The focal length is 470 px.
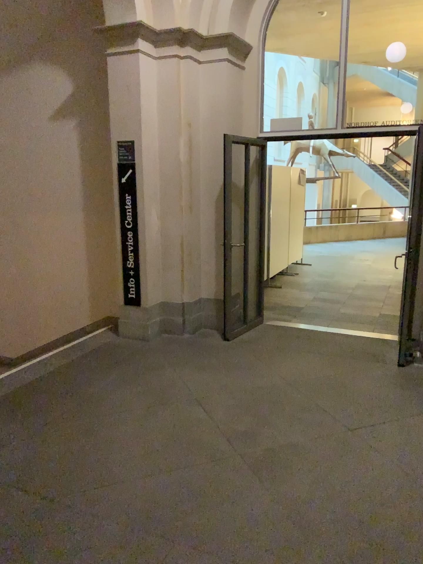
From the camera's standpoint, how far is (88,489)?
260cm

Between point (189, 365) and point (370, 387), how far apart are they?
1.59 metres

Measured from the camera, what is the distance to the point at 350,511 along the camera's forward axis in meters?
2.43

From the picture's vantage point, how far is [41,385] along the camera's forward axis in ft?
12.9

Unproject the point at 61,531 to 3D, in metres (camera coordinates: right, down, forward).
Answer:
(-0.74, 1.23, 2.30)

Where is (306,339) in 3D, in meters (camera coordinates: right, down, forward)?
(1.00, 0.63, 4.98)

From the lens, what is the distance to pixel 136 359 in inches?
178

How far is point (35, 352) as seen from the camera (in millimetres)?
4676

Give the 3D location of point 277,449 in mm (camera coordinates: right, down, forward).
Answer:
(415, 1075, 2986)

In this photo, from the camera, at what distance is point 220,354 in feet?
15.1

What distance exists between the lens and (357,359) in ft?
14.6

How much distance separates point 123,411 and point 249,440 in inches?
38.6

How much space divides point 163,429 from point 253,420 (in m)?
0.64

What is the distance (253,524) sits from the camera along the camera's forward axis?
2.33 meters

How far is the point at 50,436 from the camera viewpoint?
313 centimetres

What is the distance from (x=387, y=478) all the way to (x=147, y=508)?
1.37 metres

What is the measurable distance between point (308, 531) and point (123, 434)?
1.39 meters
